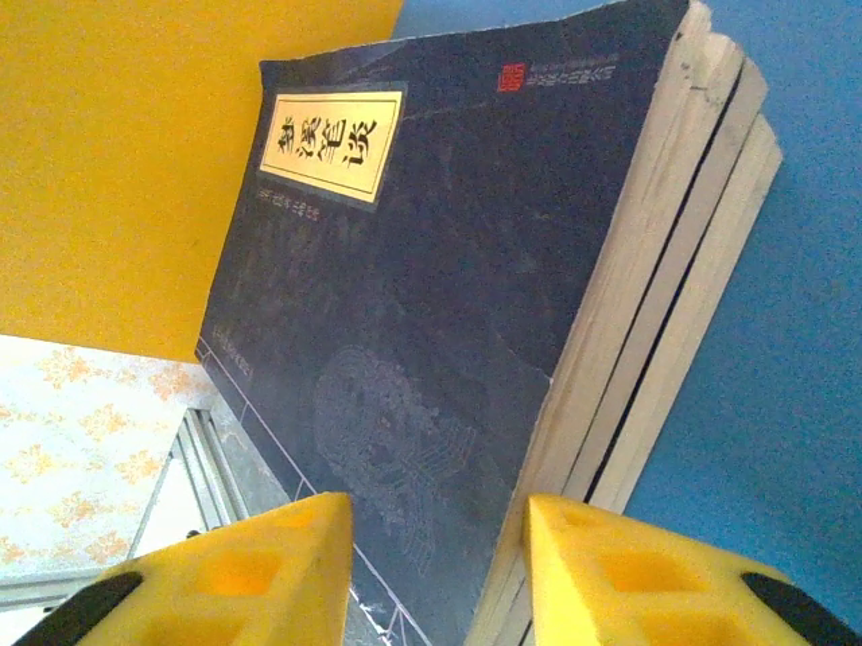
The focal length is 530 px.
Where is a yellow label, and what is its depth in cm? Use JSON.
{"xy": [327, 140], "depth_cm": 16.3}
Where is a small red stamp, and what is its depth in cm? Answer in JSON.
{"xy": [509, 80], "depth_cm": 10.2}
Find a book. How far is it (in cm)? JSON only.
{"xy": [480, 214], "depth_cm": 10.4}
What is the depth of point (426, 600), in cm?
10.1
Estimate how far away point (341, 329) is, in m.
0.140
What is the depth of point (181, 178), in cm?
20.8
